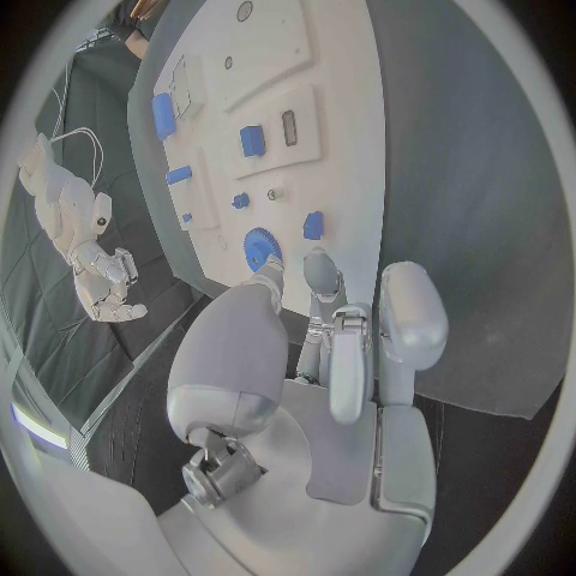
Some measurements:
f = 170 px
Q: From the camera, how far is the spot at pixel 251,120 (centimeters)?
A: 12.7
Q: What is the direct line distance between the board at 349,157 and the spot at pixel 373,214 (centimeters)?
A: 4.3
